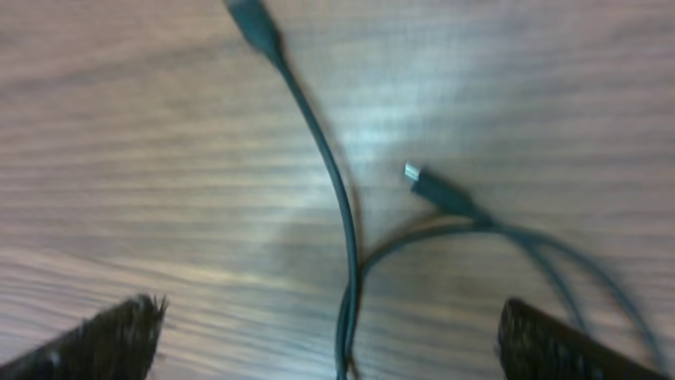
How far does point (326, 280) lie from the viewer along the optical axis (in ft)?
0.520

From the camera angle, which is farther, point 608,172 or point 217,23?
point 217,23

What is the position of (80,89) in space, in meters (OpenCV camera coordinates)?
(-0.134, -0.052, 0.179)

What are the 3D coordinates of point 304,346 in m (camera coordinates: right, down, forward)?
(-0.014, 0.076, 0.163)

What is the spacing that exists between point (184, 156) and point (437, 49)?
128mm

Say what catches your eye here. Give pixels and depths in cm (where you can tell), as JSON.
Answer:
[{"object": "curved black strand", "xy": [575, 257]}, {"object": "small dark plug", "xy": [435, 190], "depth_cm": 14.0}, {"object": "long black strand", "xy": [343, 201]}]

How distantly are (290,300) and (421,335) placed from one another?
0.062m

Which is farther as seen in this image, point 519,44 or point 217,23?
point 217,23

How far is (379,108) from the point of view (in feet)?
0.489

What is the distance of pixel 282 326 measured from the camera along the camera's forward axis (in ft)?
0.540

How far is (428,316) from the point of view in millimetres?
150

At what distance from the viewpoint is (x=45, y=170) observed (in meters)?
0.187

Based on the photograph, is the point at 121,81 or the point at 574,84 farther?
the point at 121,81

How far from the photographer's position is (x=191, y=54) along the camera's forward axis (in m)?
0.165

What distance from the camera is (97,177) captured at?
0.592 ft

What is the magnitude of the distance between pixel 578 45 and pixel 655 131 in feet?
0.142

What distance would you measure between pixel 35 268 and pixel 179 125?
123 mm

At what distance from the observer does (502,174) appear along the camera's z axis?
14.1cm
